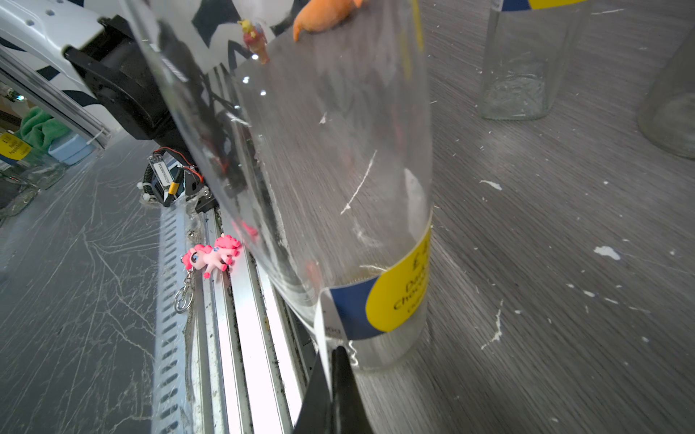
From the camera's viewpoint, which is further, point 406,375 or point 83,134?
point 83,134

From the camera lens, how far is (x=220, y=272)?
0.808ft

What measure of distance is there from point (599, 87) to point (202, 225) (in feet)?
1.30

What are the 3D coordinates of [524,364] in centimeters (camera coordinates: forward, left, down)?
(13.5, -10.5, 7.6)

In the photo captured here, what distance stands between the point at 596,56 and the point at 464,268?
0.22 meters

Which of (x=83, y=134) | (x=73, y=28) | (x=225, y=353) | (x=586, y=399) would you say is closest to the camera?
(x=586, y=399)

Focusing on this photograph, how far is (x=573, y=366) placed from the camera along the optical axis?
12.8 centimetres

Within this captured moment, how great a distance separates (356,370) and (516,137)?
0.21 meters

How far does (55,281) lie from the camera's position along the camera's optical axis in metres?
0.35

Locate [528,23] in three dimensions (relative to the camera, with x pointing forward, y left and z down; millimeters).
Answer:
(143, -114, -107)

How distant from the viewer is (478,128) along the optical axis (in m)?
0.22

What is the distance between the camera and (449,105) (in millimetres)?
245

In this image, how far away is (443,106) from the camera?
0.25 metres

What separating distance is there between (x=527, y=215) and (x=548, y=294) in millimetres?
51

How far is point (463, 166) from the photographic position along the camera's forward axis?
0.675 feet

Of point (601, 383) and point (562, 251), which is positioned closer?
point (601, 383)

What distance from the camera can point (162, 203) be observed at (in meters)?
0.33

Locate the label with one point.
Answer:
[391,296]
